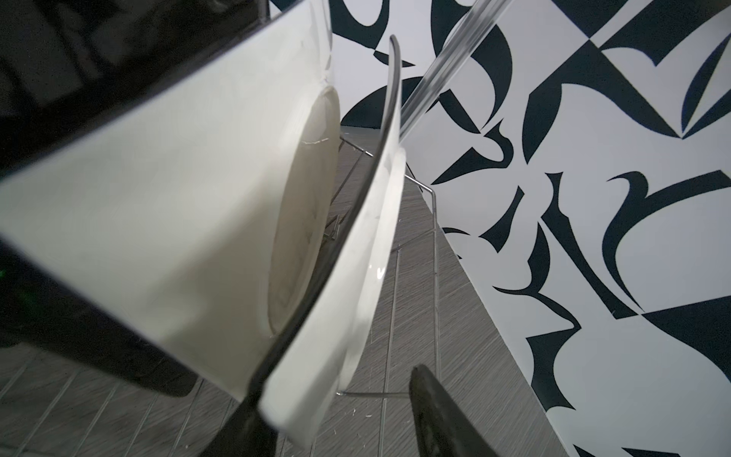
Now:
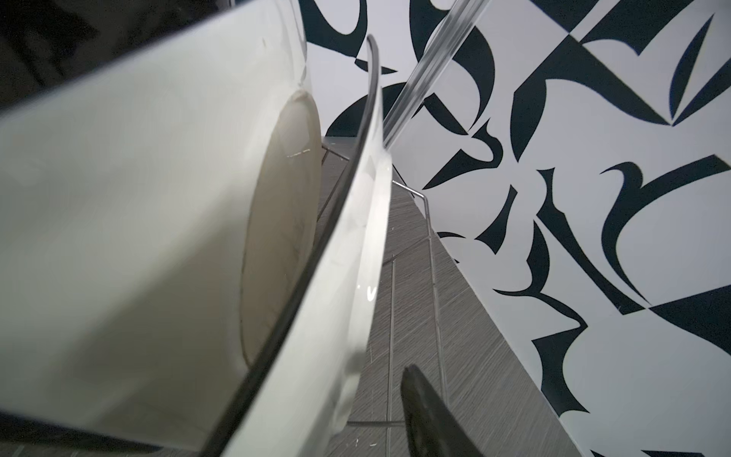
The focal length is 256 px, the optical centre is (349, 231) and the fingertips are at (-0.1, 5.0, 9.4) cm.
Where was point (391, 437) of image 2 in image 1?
[386, 409]
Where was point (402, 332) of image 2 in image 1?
[402, 318]
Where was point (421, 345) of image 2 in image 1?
[419, 332]
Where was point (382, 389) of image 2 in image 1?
[380, 368]
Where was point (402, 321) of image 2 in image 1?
[402, 308]
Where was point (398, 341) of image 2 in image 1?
[398, 326]
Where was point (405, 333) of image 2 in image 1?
[405, 320]
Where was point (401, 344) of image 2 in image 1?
[400, 329]
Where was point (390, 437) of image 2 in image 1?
[386, 409]
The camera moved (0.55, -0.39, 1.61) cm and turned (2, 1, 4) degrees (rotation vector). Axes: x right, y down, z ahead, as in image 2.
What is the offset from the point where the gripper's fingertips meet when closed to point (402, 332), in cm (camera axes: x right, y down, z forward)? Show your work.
Same point in image 1: (402, 318)
Lens distortion: small
Without the rotation = (402, 318) rotated by (-2, -1, -4) degrees = (404, 324)
Shift in y = 324 - 332 = -8 px, too small to triangulate
Depth ≈ 32.9 cm
Right of the camera ≈ 6.8 cm
Down from the camera ≈ 12.1 cm
From the fingertips = (right, down, depth) - fingertips = (6.8, 12.1, 32.9) - (-0.1, 5.0, 9.4) = (6.9, 7.1, 23.5) cm
Would the fingertips close on that exact spot? no
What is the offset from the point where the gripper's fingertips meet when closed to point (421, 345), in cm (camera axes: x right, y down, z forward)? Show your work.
Same point in image 1: (419, 332)
Lens distortion: small
Without the rotation = (419, 332) rotated by (-2, -1, -4) degrees = (422, 337)
Shift in y = 337 - 345 = -8 px, too small to triangulate
Depth ≈ 33.1 cm
Right of the camera ≈ 9.4 cm
Down from the camera ≈ 13.8 cm
From the fingertips = (right, down, depth) - fingertips = (9.4, 13.8, 33.1) - (-0.1, 5.0, 9.4) = (9.5, 8.8, 23.7) cm
Would the fingertips close on that exact spot? no
